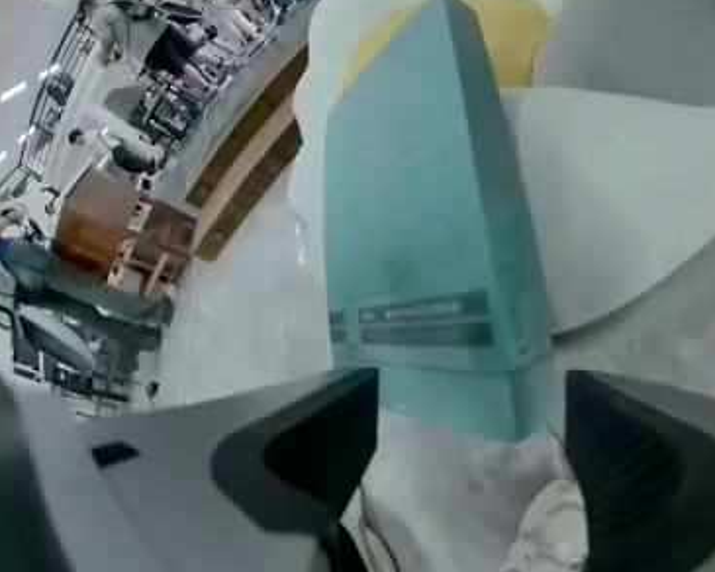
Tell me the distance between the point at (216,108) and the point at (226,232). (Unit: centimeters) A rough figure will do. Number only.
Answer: 76
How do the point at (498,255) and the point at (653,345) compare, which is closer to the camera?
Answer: point at (498,255)
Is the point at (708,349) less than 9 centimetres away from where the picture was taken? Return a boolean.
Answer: False
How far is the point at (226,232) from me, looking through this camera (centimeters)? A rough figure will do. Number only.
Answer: 125
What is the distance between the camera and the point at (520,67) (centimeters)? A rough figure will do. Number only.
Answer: 22
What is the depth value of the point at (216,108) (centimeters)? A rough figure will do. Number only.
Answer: 145
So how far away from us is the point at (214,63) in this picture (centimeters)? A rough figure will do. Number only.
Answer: 248
